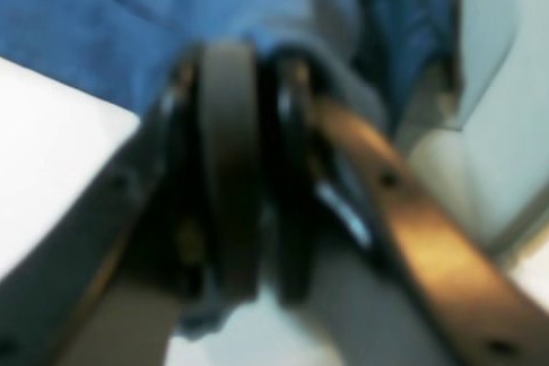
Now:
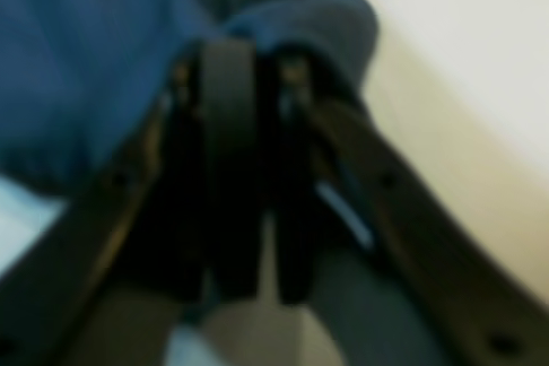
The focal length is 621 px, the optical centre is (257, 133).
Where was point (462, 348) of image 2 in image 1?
on the gripper
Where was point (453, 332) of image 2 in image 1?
on the gripper
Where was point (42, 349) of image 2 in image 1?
on the gripper
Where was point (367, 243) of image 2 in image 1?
on the gripper
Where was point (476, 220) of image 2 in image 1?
out of view
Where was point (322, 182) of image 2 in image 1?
on the gripper
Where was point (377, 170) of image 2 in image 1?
on the gripper
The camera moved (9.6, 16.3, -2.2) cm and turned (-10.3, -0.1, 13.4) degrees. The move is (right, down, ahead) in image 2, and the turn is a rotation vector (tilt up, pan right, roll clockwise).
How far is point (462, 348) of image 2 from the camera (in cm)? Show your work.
Match in image 1: it moves with the camera, so can't triangulate
Estimated depth ≈ 5.7 cm
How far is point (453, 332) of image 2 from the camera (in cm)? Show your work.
Match in image 1: it moves with the camera, so can't triangulate
Estimated depth ≈ 5.8 cm
